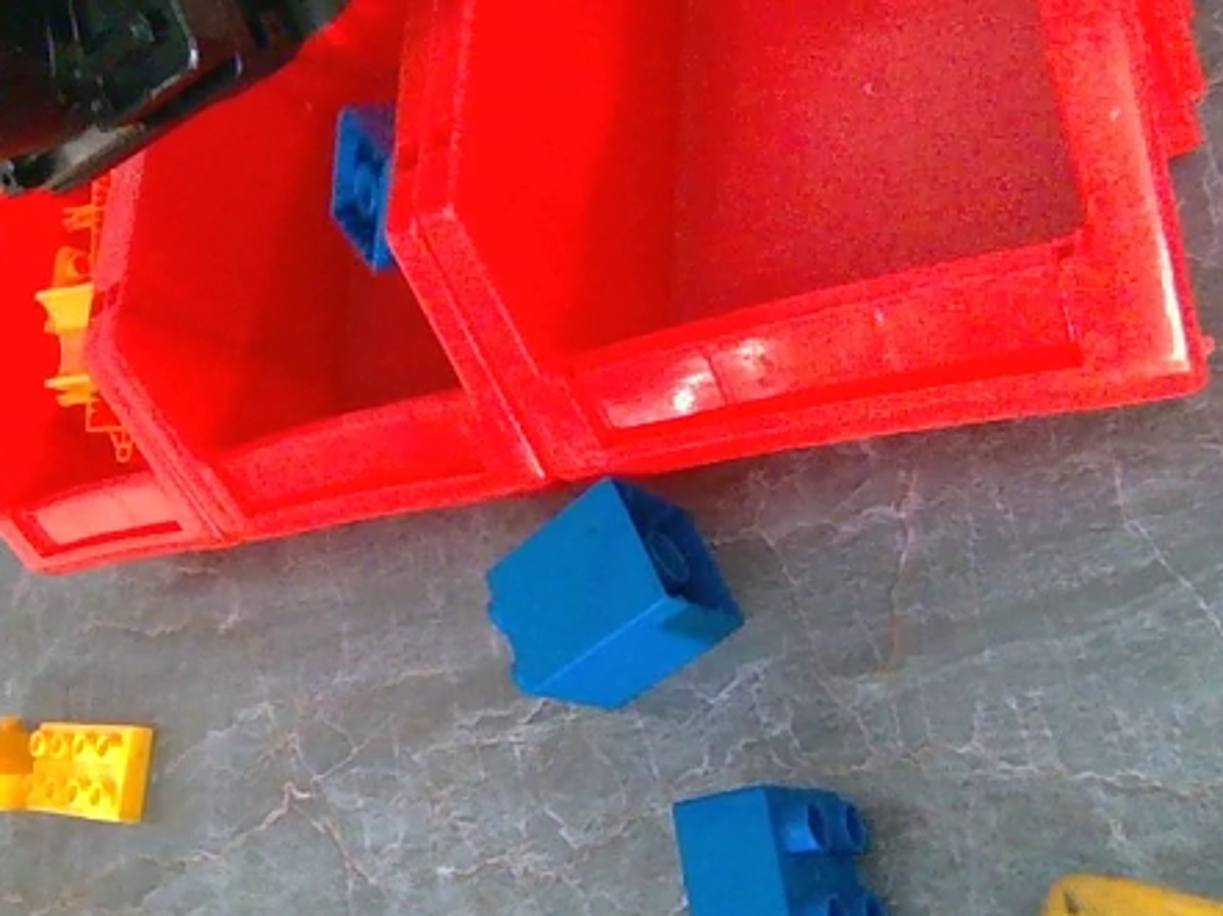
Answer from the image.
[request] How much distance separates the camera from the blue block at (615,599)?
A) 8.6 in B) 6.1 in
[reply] A
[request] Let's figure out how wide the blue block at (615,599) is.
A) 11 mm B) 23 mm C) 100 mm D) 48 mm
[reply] D
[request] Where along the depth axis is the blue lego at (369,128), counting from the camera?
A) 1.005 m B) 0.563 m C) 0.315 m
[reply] C
